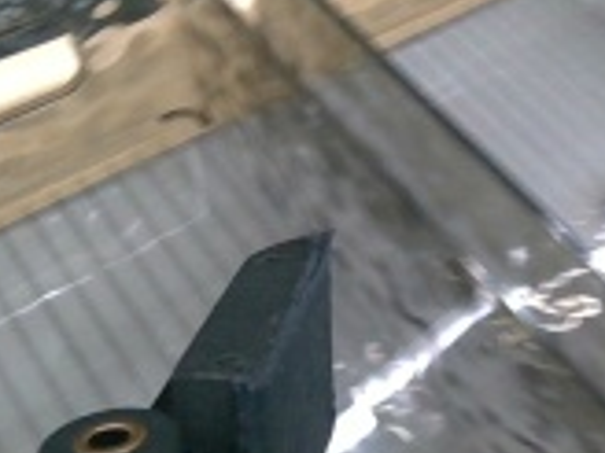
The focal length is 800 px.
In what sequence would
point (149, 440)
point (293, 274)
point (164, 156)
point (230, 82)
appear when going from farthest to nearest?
point (164, 156)
point (230, 82)
point (293, 274)
point (149, 440)

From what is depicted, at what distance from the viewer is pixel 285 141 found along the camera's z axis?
25.0 cm

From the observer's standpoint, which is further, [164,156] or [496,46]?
[496,46]

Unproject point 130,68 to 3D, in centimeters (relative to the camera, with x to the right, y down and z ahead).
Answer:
(-5.5, -5.3, 28.3)

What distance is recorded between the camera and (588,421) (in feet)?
0.57

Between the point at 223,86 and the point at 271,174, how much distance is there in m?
0.03

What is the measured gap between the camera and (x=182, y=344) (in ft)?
0.85

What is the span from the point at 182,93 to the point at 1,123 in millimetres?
61

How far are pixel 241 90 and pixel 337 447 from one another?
0.379 ft

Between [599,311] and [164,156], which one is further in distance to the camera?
[164,156]

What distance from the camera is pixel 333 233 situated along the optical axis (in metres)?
0.25

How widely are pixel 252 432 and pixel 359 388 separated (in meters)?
0.18

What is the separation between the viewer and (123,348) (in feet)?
0.85

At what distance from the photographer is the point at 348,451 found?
9.33 inches

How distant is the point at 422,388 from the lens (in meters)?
0.24

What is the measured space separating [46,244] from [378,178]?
0.421 ft

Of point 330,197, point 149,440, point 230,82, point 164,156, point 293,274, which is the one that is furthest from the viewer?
point 164,156

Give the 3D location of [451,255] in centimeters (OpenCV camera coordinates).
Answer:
(3.7, 0.7, 19.4)

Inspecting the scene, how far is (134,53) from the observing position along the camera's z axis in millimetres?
279

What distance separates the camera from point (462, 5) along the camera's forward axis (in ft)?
1.14

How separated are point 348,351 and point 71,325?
0.09 m

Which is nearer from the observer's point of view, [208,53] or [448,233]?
[448,233]

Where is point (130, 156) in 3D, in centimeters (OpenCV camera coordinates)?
(-5.9, -2.5, 30.2)
